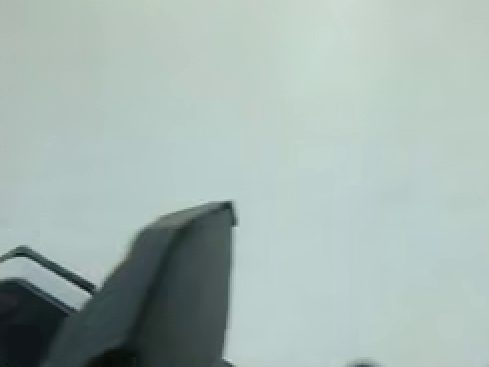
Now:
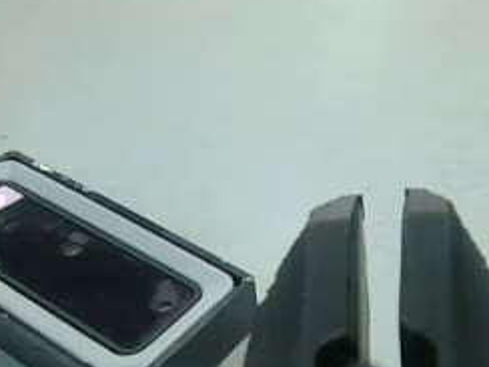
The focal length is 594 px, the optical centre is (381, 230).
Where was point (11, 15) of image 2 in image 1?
[5, 84]
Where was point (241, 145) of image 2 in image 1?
[236, 233]
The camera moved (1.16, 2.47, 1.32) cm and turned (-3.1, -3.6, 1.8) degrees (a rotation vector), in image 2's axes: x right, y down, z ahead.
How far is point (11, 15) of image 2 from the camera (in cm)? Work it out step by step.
Match in image 1: (5, 84)
Lens distortion: small
Without the rotation = (5, 84) rotated by (3.1, 3.6, -1.8) degrees = (46, 67)
Disparity in y = 67 - 15 = 52 px
Pixels from centre = 67 - 230 = -163 px
Depth = (focal length * move down - pixels from centre * move ahead) / disparity = (594 * 2.47 - (-163) * 1.32) / 52 = (1467.18 - (-215.16)) / 52 = 1682.34 / 52 = 32.4 cm
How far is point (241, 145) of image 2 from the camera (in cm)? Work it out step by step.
Match in image 1: (236, 233)
Lens distortion: small
Without the rotation = (236, 233) rotated by (3.1, 3.6, -1.8) degrees = (275, 205)
Disparity in y = 205 - 145 = 60 px
Pixels from centre = 205 - 230 = -25 px
Depth = (focal length * move down - pixels from centre * move ahead) / disparity = (594 * 2.47 - (-25) * 1.32) / 60 = (1467.18 - (-33)) / 60 = 1500.18 / 60 = 25.0 cm
